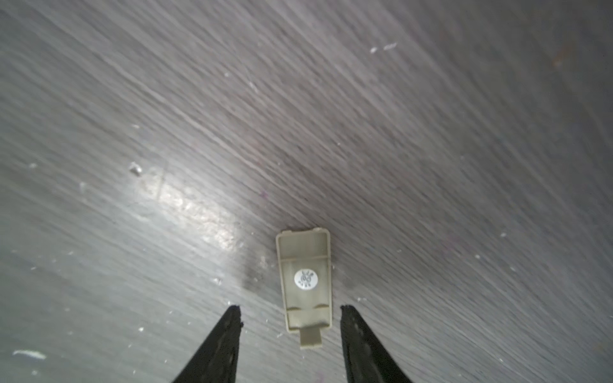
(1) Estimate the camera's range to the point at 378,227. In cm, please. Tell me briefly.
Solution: From where the picture was taken, the point at 378,227 is about 9.8 centimeters away.
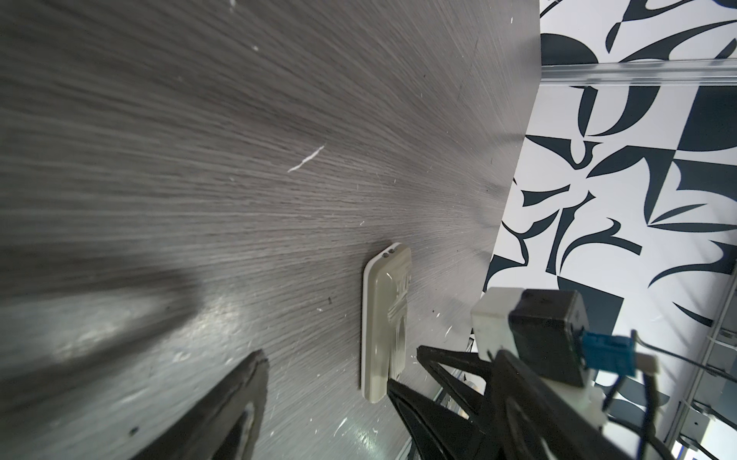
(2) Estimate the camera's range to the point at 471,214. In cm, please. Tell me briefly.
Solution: From where the picture was taken, the point at 471,214 is about 40.6 centimeters away.
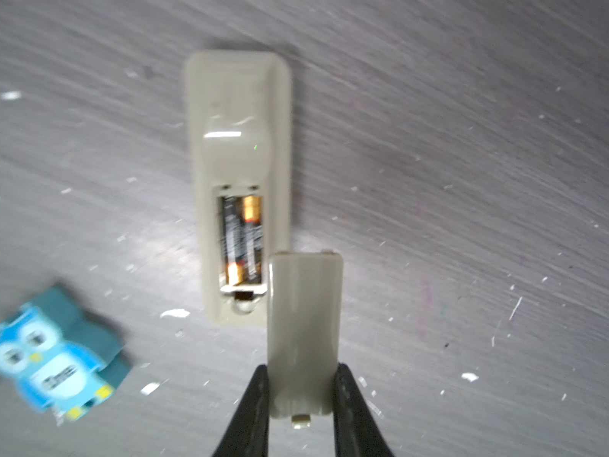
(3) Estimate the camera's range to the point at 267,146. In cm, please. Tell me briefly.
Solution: From where the picture was taken, the point at 267,146 is about 11.9 centimeters away.
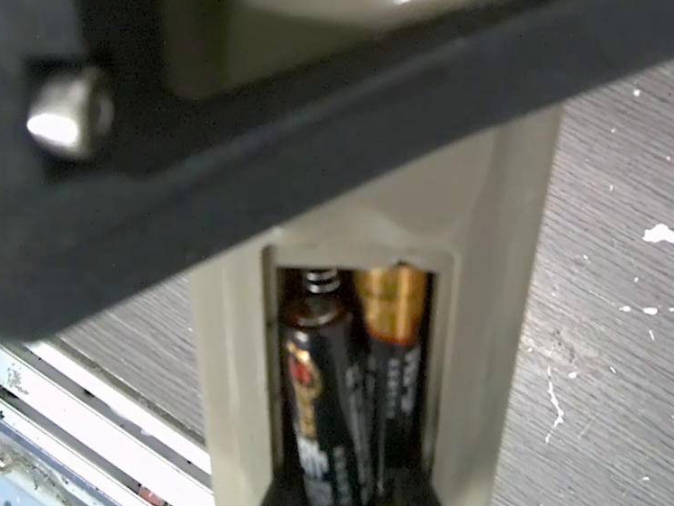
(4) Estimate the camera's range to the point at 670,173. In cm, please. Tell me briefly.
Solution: From where the picture was taken, the point at 670,173 is about 21.0 centimeters away.
